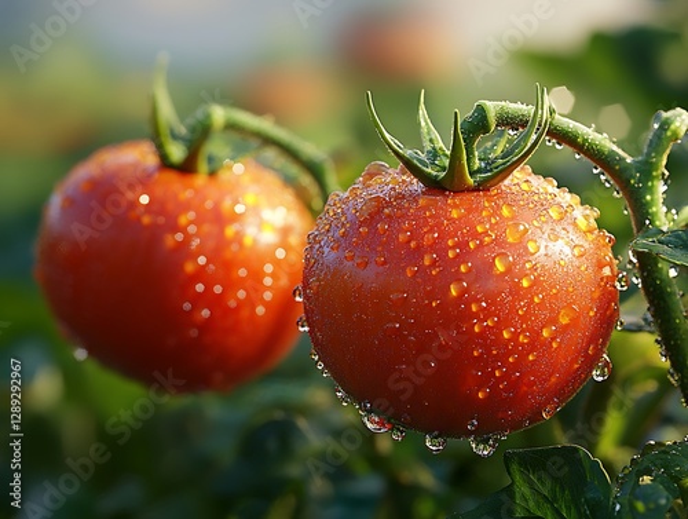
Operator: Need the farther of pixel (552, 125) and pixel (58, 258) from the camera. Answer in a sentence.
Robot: The farther one is pixel (58, 258).
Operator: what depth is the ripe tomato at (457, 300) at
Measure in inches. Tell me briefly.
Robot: About 14.1 in.
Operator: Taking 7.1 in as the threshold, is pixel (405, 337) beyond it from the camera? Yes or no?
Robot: Yes.
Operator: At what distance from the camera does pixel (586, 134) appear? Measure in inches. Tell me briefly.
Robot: Roughly 14.6 in from the viewpoint.
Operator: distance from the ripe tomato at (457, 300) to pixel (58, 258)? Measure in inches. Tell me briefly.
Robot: ~5.9 in
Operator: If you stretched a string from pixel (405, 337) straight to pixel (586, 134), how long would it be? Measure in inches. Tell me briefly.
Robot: roughly 2.4 in
